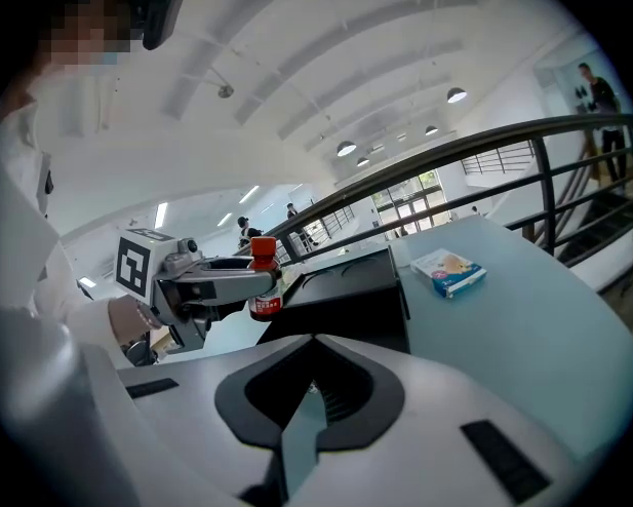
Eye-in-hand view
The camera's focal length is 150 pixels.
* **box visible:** true
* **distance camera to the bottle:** 17 cm
